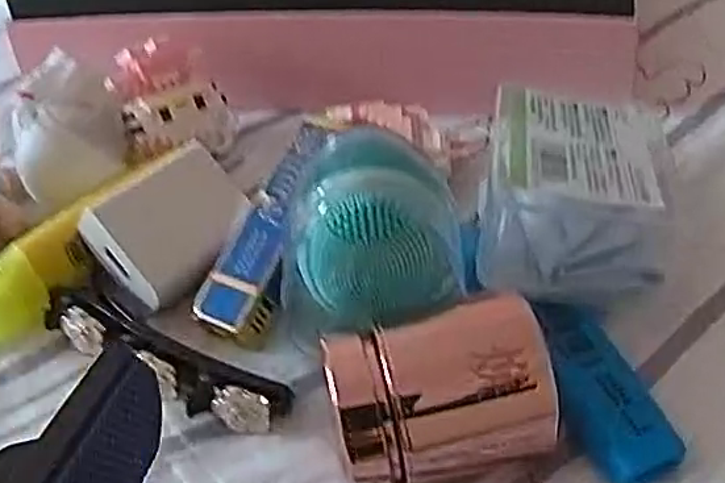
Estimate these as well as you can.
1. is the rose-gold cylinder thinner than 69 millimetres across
yes
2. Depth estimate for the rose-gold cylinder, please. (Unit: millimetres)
180 millimetres
